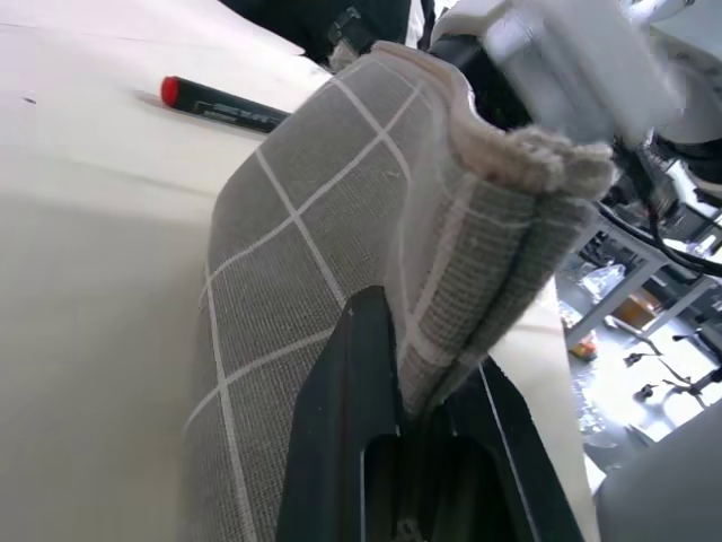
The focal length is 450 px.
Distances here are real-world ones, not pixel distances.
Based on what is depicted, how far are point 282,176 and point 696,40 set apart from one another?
0.553ft

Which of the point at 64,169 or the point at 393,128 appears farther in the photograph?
the point at 64,169

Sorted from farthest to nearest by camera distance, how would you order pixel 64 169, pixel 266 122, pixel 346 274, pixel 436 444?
pixel 266 122, pixel 64 169, pixel 346 274, pixel 436 444

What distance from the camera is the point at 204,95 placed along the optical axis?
0.297 metres

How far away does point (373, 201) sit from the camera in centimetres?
11.1

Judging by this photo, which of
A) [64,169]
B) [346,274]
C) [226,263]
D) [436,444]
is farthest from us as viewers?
[64,169]

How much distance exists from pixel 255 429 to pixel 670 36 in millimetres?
207

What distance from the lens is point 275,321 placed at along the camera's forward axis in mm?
108

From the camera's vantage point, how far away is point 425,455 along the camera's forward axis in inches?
2.44

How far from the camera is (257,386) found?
9.8 centimetres

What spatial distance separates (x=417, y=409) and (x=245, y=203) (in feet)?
0.357

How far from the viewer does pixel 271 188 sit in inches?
5.68

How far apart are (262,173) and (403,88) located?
5.7 centimetres

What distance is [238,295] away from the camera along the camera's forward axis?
12.3cm

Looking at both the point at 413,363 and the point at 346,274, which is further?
the point at 346,274

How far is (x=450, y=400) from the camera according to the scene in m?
0.061

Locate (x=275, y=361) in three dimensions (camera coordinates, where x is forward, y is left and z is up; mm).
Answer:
(100, 18, -20)

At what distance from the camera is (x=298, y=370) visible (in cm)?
9.5

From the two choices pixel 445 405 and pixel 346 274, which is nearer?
pixel 445 405

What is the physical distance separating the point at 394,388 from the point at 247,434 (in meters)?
0.047

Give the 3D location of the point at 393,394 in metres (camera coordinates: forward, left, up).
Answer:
(0.060, -0.005, -0.016)

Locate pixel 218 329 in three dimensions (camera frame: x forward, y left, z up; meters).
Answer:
(0.122, 0.038, -0.015)

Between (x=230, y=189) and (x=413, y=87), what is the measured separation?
3.15 inches
